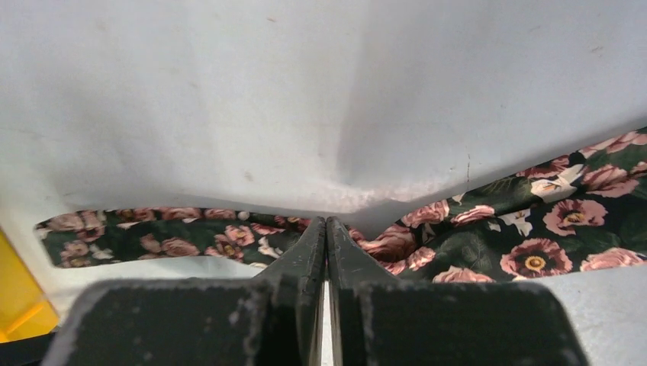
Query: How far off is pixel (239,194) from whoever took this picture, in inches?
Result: 7.4 inches or so.
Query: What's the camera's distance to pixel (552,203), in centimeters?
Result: Looks like 12.4 centimeters.
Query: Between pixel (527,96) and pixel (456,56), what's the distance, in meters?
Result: Looks like 0.028 meters.
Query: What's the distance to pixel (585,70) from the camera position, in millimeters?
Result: That's 105 millimeters.
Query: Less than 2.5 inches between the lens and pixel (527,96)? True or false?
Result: False
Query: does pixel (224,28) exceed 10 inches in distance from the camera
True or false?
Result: False
